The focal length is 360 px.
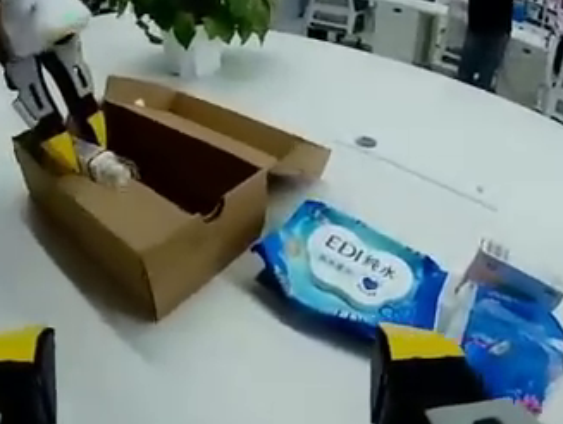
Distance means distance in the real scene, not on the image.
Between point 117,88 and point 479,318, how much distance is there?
539 mm

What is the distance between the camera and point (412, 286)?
0.322 meters

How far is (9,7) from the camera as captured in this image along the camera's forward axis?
0.628 feet

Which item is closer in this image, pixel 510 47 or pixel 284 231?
pixel 284 231

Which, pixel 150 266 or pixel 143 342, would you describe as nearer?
pixel 150 266

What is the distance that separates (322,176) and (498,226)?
0.270 metres

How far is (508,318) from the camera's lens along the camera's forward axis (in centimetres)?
26.3

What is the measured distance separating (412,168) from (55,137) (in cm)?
49.1

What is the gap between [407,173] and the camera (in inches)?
20.92

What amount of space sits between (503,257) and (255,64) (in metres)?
0.763

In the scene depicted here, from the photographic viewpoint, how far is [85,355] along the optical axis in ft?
0.868

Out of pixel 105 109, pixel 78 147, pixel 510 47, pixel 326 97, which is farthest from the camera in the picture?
pixel 510 47

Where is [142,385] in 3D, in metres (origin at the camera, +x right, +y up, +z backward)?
(-0.106, -0.145, -0.256)

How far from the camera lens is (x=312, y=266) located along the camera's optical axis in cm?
33.1

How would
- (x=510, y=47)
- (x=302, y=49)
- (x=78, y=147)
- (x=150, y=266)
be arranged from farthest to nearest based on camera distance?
(x=510, y=47)
(x=302, y=49)
(x=78, y=147)
(x=150, y=266)

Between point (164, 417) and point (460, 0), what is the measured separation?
310.1cm

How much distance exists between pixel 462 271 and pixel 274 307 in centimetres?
22.5

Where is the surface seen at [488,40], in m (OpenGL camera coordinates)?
(1.619, 1.190, -2.182)

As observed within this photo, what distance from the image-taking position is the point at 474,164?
572mm

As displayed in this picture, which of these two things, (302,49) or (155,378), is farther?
(302,49)

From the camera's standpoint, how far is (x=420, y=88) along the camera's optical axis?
0.846 meters

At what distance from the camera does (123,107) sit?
17.35 inches

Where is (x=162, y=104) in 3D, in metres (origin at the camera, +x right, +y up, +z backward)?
(-0.197, 0.181, -0.566)
